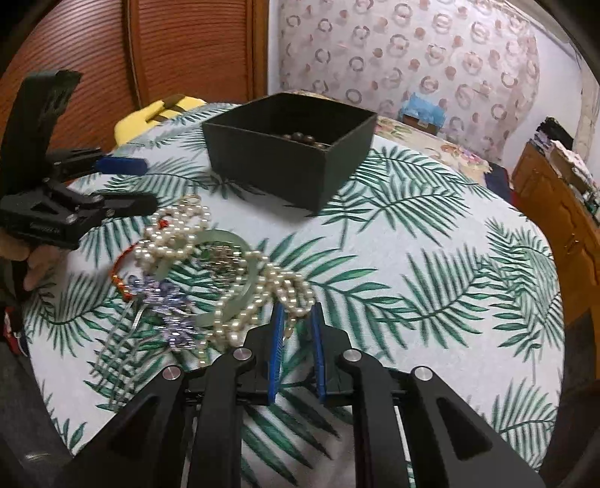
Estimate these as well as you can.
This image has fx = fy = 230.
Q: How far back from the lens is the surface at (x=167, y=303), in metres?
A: 0.111 metres
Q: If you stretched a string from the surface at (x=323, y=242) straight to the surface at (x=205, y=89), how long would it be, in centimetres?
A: 115.7 centimetres
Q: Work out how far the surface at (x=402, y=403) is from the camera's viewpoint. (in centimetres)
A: 6.3 centimetres
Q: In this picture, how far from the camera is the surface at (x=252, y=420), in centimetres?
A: 9.3 centimetres
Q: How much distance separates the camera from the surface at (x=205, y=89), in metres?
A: 0.858 metres
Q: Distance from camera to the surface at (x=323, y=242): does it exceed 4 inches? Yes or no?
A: Yes
